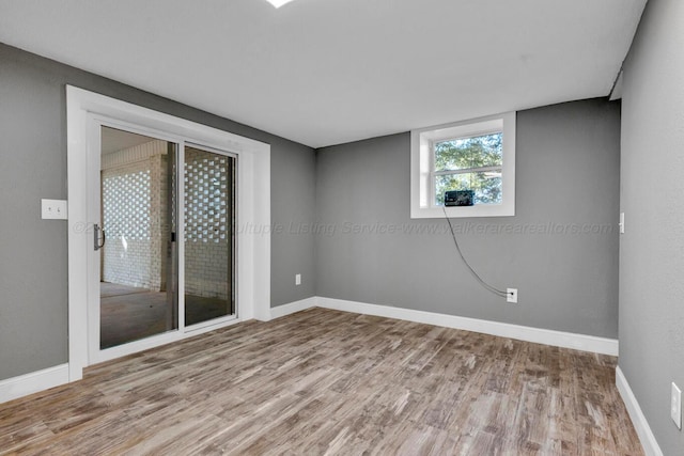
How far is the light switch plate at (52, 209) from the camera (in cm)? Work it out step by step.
Edges: (41, 209), (67, 209)
Real size: about 18.2 cm
Size in the image = 67 - 41 = 26 px
Focal length: about 330 px
Depth = focal length * real size / size in the image = 330 * 18.2 / 26 = 231.0 cm
